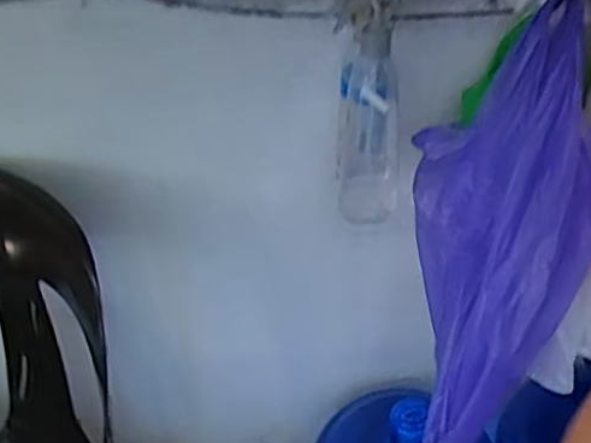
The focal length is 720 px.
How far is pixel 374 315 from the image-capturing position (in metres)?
1.019

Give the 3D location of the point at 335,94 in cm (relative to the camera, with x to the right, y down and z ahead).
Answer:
(4.2, -13.4, 74.7)

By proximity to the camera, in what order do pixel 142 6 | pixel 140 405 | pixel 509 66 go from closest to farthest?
pixel 509 66 < pixel 142 6 < pixel 140 405

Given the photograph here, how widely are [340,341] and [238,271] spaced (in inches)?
7.92

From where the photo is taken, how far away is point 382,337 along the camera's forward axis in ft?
3.420

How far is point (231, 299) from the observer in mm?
961

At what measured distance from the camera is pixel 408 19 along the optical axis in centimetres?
67.6

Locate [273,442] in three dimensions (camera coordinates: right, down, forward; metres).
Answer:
(-0.031, 0.331, 1.094)

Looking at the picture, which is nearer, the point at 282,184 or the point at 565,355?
the point at 565,355

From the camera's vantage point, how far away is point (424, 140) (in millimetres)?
677

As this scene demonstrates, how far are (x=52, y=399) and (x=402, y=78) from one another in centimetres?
57.4

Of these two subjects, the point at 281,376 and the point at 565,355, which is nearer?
the point at 565,355

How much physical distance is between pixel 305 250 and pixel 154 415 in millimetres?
335

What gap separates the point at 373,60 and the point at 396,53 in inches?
3.13

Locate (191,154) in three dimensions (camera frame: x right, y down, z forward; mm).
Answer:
(-113, -74, 800)

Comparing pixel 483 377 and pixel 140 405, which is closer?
pixel 483 377

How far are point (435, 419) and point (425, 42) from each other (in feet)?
1.230

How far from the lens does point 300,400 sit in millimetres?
1072

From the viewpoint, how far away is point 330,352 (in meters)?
1.041

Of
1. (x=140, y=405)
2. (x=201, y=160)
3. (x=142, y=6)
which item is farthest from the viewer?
(x=140, y=405)

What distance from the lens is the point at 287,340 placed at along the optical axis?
1017 mm

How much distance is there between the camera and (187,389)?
3.384 ft
